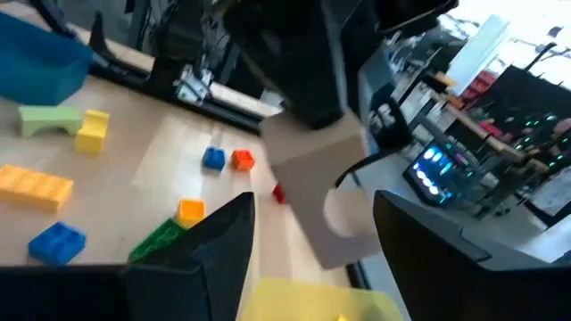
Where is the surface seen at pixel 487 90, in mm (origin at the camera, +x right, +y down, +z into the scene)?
(2425, -844, 3447)

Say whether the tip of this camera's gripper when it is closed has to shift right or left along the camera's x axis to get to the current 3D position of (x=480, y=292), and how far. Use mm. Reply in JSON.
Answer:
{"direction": "right", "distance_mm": 29}

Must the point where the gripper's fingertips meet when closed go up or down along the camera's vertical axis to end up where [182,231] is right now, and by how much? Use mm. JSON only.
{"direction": "down", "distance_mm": 66}

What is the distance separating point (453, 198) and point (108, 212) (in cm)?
342.0

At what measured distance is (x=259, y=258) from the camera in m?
0.394

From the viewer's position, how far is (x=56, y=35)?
1.546ft

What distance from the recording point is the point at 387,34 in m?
0.173

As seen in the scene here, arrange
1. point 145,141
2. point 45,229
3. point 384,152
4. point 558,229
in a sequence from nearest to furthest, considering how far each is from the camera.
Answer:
point 384,152
point 45,229
point 145,141
point 558,229

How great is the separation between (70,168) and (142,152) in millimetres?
100

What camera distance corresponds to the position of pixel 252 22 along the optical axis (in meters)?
0.123

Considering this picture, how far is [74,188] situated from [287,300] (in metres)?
0.286

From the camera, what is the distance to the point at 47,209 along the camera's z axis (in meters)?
0.311

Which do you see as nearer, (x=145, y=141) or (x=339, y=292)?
(x=339, y=292)

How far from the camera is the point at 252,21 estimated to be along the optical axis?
0.123m

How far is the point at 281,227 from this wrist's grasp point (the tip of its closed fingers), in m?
0.364

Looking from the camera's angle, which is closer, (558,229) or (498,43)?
(498,43)

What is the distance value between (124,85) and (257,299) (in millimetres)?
475

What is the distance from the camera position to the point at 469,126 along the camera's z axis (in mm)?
3272

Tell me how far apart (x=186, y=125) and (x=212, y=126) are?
0.058 metres

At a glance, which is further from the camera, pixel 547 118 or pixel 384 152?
pixel 547 118

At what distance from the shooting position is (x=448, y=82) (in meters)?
3.385

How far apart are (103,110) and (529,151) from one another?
4.120m

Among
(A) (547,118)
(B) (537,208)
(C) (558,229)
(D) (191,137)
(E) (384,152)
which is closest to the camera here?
(E) (384,152)

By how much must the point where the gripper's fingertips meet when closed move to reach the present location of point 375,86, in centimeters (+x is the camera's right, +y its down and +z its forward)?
(3.6, -5.7, 4.2)

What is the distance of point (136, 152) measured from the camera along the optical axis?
1.458 ft

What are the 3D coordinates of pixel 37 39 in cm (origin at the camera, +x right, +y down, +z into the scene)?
(-40.4, -19.8, 46.9)

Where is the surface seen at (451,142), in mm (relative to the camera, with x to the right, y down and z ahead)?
(1903, -214, 3296)
